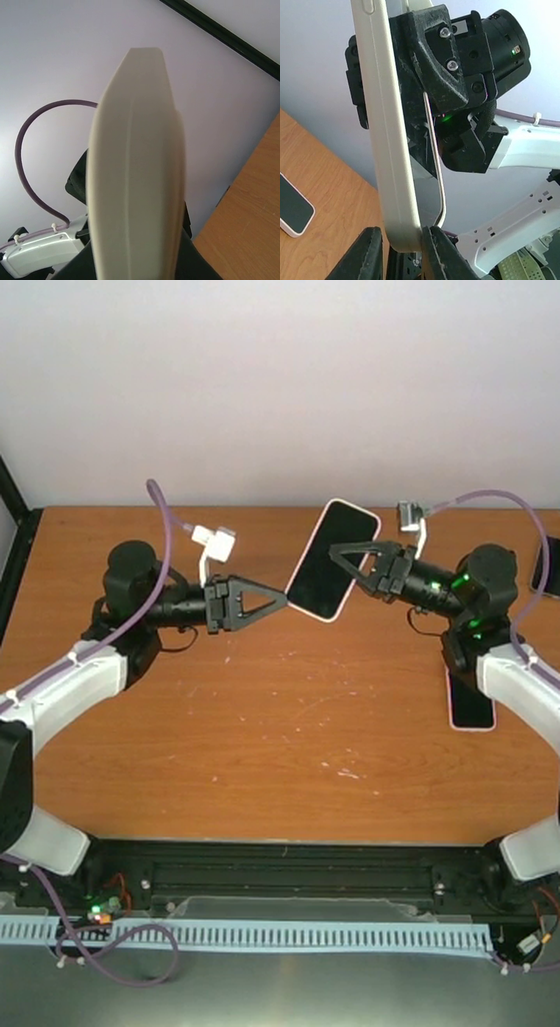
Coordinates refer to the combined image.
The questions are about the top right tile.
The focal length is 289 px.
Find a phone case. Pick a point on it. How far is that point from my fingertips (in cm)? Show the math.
Where the fingertips would meet: at (400, 244), depth ~ 9.5 cm
Phone case: at (383, 110), depth ~ 9.5 cm
Ahead = object depth - fingertip depth = 9.5 - 9.5 = 0.0 cm
Right of the fingertips ~ -0.5 cm
Down from the fingertips ~ -4.4 cm
Distance = sqrt(ahead**2 + right**2 + down**2) = sqrt(0.0**2 + (-0.5)**2 + (-4.4)**2) = 4.4 cm
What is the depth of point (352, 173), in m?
0.719
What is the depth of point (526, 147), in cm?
33.5
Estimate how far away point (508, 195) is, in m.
0.810
